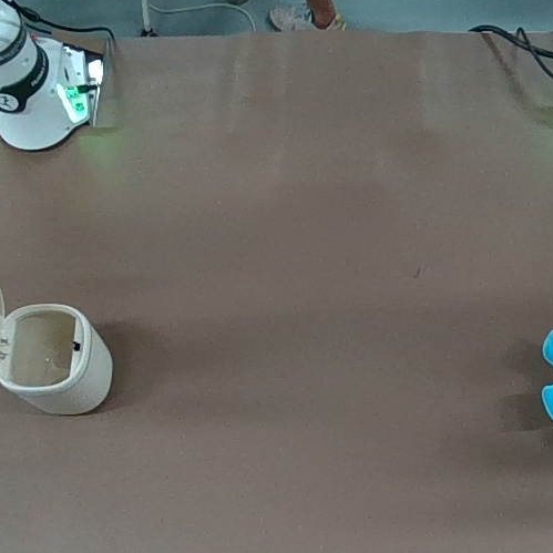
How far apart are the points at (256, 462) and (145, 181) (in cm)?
54.4
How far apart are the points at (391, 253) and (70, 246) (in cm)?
54.0
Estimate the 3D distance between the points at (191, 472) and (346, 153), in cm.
60.7
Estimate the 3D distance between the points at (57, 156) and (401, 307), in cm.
66.8
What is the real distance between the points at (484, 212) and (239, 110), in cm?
47.4
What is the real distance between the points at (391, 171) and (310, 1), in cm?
130.8
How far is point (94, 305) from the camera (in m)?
1.192
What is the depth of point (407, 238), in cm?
122.4
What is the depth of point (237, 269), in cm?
120.6
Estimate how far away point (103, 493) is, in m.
1.080
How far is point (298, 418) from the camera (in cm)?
111.0
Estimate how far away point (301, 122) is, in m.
1.291
